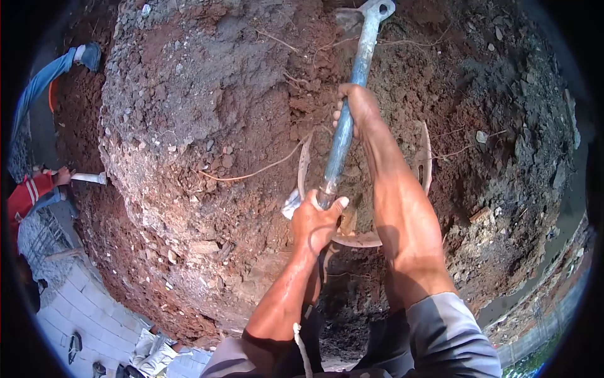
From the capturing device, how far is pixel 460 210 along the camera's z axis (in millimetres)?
437

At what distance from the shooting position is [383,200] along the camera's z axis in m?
0.261

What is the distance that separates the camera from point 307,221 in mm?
323

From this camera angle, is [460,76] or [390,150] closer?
[390,150]

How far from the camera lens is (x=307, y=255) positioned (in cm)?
30.0

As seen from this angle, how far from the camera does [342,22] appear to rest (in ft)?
1.103

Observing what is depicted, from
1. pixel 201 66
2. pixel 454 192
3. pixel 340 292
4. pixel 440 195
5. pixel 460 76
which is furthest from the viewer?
pixel 340 292

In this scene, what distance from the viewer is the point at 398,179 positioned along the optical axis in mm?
249

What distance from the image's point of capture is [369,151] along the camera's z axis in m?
0.295

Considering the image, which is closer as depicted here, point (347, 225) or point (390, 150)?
point (390, 150)

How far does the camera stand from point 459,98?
1.240 feet

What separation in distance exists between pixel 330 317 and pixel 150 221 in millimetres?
667

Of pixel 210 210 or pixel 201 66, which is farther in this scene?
pixel 210 210

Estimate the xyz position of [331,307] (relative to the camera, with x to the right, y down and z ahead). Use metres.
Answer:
(0.092, 0.408, 0.573)

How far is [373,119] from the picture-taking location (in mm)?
278

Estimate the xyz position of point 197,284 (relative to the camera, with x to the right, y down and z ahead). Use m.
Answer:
(-0.376, 0.339, 0.548)

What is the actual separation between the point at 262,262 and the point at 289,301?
0.424 meters

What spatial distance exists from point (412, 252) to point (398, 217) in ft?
0.175

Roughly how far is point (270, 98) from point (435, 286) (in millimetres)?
461

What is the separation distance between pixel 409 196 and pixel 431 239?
0.226 ft

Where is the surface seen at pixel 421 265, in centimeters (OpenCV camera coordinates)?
(15.3, 10.0, 20.5)

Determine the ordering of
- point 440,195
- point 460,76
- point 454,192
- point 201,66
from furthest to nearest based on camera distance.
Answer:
point 440,195
point 454,192
point 460,76
point 201,66

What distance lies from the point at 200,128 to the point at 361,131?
279 mm
